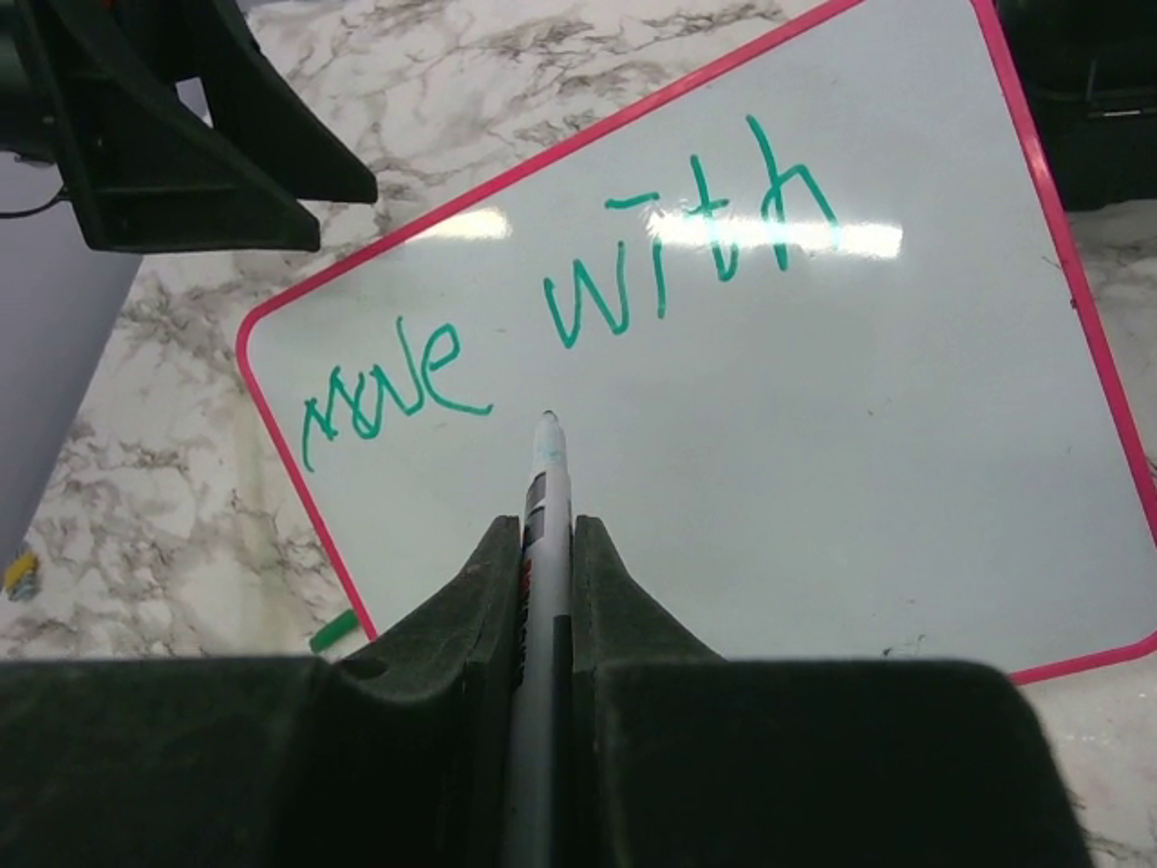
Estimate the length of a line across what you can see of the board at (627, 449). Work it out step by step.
Actual span ≈ 34.5 cm
Edges: (329, 552), (1089, 292)
Span in pixels = √((1089 - 329)² + (552 - 292)²) = 803 px
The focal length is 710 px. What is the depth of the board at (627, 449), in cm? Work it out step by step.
Distance = focal length · actual span / span in pixels = 710 · 34.5 / 803 = 30.5 cm
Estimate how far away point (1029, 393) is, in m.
0.267
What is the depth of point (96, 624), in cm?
57.6
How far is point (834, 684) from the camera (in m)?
0.037
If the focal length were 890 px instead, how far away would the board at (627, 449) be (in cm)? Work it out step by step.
Distance = focal length · actual span / span in pixels = 890 · 34.5 / 803 = 38.2 cm
